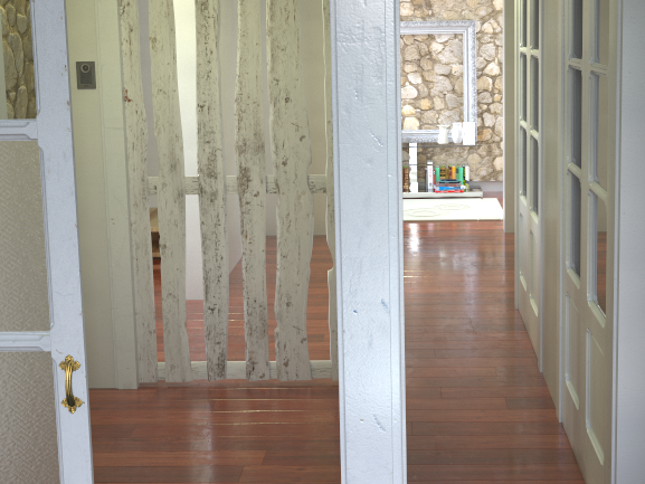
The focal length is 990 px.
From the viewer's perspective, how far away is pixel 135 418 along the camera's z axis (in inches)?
186

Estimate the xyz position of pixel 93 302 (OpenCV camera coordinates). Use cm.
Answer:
(-113, 29, 504)

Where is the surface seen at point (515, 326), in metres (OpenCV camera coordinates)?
(1.14, 0.50, 5.85)

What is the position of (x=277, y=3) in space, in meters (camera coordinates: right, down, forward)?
(-0.22, -1.14, 4.67)

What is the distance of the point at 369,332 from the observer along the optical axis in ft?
6.51

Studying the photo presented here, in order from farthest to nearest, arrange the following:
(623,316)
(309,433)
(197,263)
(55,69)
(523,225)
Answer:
1. (197,263)
2. (523,225)
3. (309,433)
4. (623,316)
5. (55,69)

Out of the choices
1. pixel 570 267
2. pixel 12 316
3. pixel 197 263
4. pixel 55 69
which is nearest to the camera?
pixel 55 69

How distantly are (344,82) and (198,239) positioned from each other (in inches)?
188

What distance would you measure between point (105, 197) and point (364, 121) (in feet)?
10.6

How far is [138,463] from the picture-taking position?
14.0 feet

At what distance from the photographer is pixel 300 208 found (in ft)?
16.0

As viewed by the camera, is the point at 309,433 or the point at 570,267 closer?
the point at 570,267

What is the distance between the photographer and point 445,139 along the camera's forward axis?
9993 mm

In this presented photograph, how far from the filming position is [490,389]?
4899 mm

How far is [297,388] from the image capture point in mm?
5017

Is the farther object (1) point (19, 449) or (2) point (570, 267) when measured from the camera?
(2) point (570, 267)

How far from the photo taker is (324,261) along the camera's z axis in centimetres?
760

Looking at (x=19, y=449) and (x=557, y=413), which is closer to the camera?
(x=19, y=449)

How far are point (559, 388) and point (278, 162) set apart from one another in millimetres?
1690

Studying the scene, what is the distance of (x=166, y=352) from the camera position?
16.7 ft

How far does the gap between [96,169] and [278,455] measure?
65.6 inches

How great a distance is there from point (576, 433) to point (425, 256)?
3630 mm

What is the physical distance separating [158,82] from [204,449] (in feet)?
5.70
